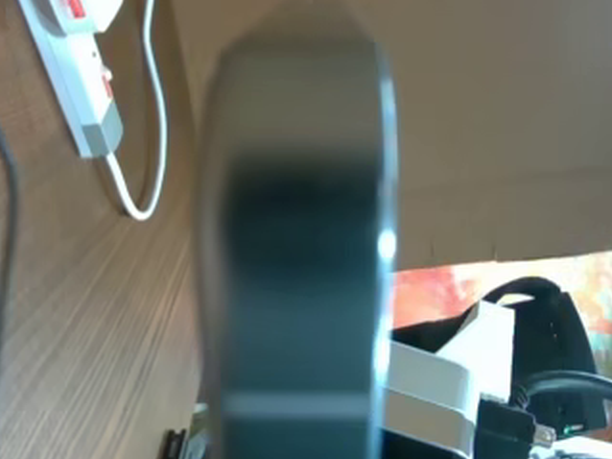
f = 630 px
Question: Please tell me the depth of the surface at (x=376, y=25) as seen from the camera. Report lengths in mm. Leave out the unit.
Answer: 800

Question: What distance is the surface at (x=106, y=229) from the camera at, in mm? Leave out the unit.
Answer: 524

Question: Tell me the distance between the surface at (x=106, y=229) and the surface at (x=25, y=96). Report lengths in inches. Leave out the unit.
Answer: 6

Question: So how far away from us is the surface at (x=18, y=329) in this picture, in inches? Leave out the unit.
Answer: 15

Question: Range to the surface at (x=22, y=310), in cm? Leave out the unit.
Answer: 38

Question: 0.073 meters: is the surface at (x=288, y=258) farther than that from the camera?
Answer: No

